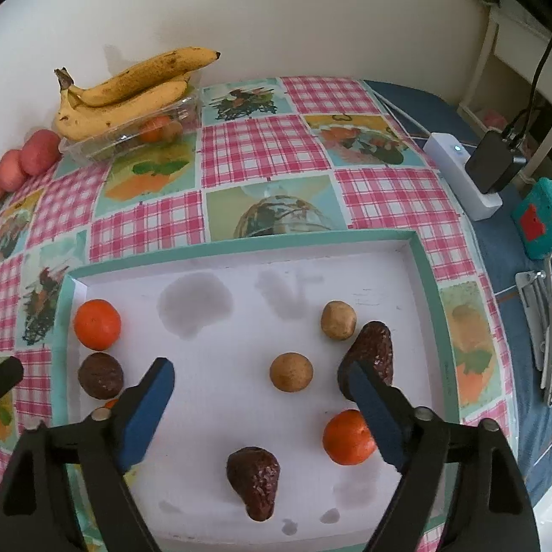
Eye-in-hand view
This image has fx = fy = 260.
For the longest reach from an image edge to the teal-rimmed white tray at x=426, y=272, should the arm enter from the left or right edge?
left
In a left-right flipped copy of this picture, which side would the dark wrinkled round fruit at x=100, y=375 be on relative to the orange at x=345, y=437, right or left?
right
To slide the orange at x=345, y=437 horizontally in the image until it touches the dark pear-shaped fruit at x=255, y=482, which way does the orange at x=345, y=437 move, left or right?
left
